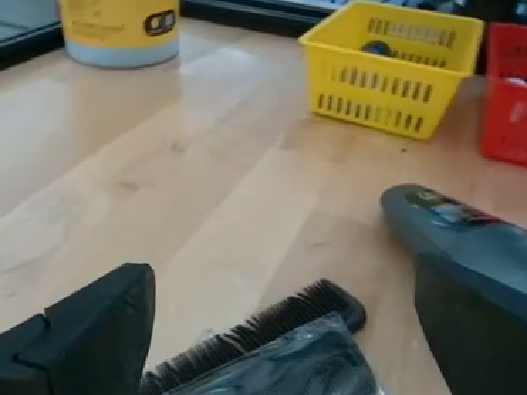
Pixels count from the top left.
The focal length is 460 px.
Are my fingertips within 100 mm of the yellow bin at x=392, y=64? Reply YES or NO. NO
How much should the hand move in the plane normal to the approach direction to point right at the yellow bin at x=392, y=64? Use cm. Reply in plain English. The sideways and vertical offset from the gripper's axis to the yellow bin at x=392, y=64 is 8.9 cm right and 3.0 cm up.
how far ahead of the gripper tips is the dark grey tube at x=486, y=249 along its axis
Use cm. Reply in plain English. The gripper's remaining advance to be level with the dark grey tube at x=486, y=249 is 6.2 cm.
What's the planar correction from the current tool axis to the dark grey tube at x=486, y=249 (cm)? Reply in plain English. Aligning the claw with the dark grey tube at x=486, y=249 in the gripper's own frame takes 8.5 cm right and 2.7 cm down.
